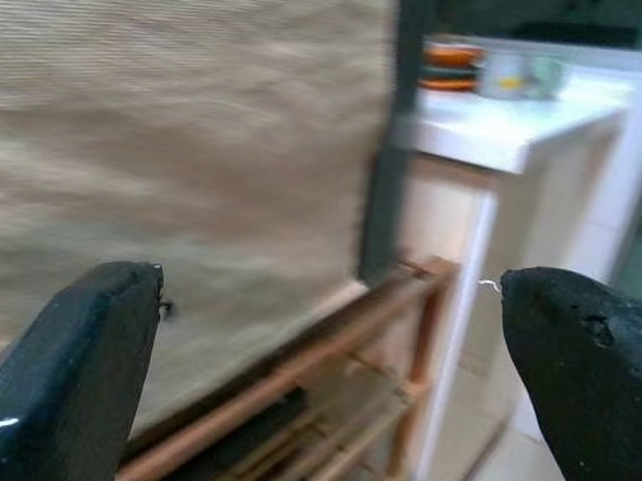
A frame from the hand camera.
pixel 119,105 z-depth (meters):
0.246
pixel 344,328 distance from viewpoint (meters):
0.513
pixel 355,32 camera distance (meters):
0.376
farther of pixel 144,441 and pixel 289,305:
pixel 289,305
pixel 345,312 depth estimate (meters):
0.536
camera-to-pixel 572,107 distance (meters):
0.929
